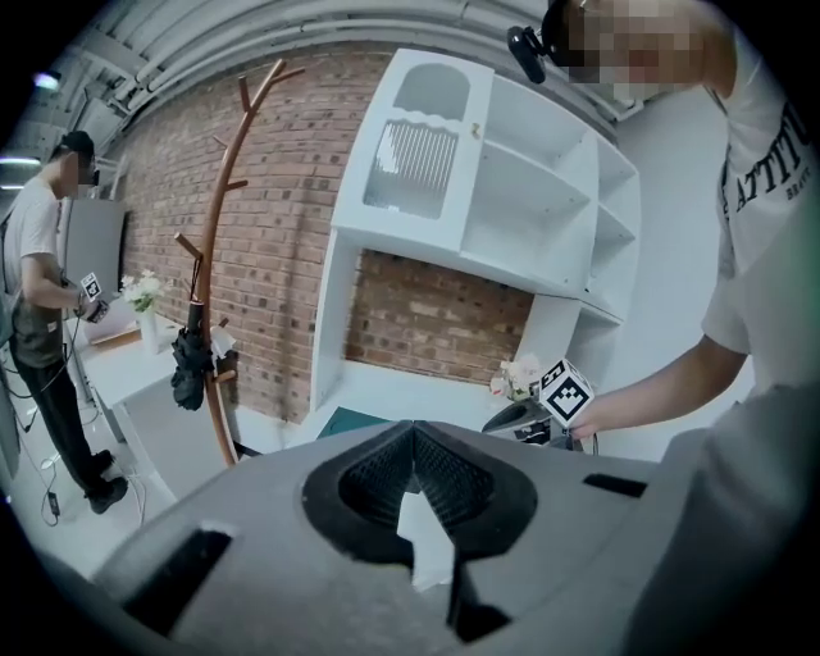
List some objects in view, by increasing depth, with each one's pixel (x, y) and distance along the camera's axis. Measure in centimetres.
- dark green mat: [344, 419], 43.8 cm
- white flower bouquet: [514, 378], 52.3 cm

